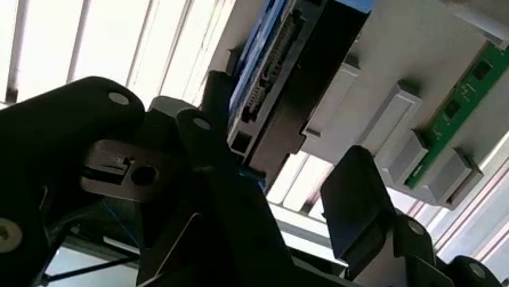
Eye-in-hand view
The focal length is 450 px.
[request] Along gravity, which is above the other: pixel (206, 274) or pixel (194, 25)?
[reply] pixel (206, 274)
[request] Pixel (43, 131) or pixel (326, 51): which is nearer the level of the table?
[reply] pixel (326, 51)
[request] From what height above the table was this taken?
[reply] around 29.1 cm
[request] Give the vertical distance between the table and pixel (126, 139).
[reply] around 20.5 cm
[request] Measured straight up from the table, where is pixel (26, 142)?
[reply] around 22.3 cm
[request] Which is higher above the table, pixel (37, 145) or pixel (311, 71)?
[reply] pixel (37, 145)
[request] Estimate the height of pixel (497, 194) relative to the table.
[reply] around 0.0 cm
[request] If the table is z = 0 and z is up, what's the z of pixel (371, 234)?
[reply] around 19.5 cm
